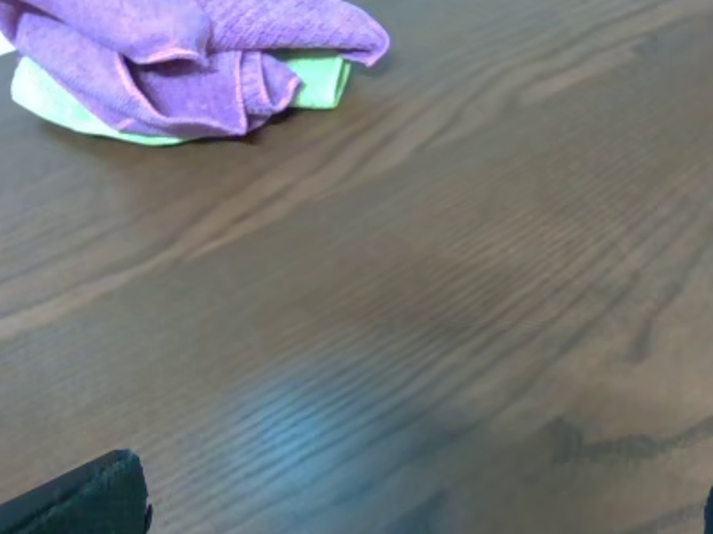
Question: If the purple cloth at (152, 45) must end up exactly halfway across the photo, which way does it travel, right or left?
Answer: Right

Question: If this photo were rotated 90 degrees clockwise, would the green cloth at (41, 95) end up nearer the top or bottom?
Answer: Top

